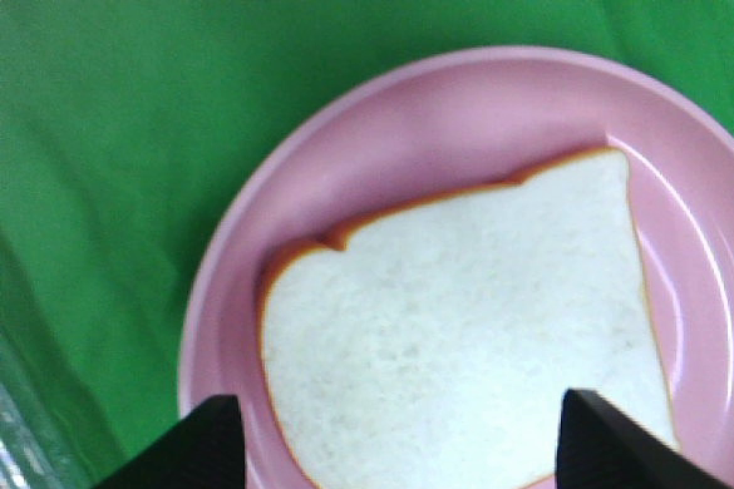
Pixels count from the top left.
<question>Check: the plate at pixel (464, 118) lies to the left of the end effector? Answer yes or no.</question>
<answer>no</answer>
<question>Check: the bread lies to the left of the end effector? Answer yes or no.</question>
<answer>no</answer>
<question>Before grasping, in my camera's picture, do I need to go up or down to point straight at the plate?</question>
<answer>up</answer>
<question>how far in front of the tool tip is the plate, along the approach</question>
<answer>0.102m</answer>
